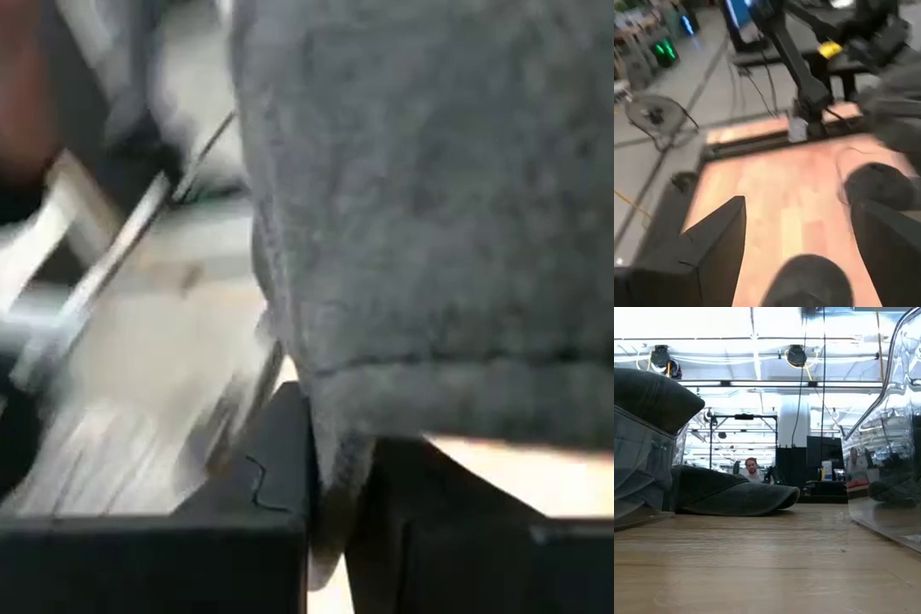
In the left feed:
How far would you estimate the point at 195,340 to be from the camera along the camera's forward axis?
6.510 feet

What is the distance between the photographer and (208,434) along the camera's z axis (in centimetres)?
38.7

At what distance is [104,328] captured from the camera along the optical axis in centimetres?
229.3

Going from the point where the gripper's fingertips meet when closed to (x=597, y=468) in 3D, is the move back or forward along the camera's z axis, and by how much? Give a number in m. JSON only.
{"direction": "forward", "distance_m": 0.225}

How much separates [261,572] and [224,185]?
785 mm

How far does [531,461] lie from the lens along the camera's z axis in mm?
350

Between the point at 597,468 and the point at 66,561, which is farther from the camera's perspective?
the point at 597,468

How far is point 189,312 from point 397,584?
2.144 meters

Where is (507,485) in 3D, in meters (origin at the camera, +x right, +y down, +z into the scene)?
(0.120, 0.108, 0.342)

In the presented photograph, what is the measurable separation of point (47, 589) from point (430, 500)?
0.138ft

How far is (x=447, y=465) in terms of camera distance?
0.071 meters

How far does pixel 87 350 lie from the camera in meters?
2.206

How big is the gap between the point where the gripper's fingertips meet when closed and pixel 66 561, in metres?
0.079

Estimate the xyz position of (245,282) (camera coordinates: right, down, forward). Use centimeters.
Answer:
(-25.5, -9.9, 219.4)

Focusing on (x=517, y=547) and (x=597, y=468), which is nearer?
(x=517, y=547)

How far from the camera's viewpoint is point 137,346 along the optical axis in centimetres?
209.8

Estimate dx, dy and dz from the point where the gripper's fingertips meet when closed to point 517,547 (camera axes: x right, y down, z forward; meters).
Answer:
(0.013, -0.002, -0.070)

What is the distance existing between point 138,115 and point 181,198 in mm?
132

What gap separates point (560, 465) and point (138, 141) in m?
0.616

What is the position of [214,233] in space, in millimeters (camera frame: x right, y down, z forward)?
(-459, -353, 2657)

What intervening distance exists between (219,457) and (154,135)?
0.497 metres

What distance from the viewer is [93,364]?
211.6cm

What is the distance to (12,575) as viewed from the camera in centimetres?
3.3
